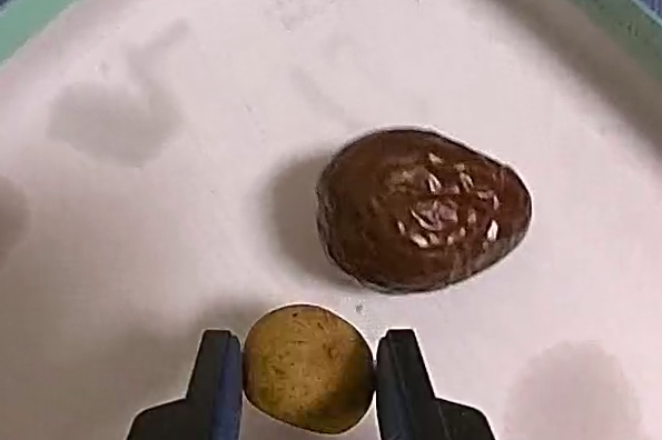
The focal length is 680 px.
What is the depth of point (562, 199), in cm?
15.4
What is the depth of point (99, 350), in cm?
16.6
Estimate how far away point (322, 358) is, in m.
0.121
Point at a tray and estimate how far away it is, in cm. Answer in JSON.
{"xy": [22, 252], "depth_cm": 18.2}
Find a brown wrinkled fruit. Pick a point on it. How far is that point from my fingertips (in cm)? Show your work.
Where the fingertips would meet: at (306, 363), depth ≈ 12.9 cm
Brown wrinkled fruit: at (417, 211), depth ≈ 13.3 cm
Forward = object depth - fingertip depth = 13.3 - 12.9 = 0.4 cm
Right of the fingertips ≈ 2.2 cm
Down from the fingertips ≈ -2.9 cm
Distance = √(forward² + right² + down²) = √(0.4² + 2.2² + (-2.9)²) = 3.7 cm
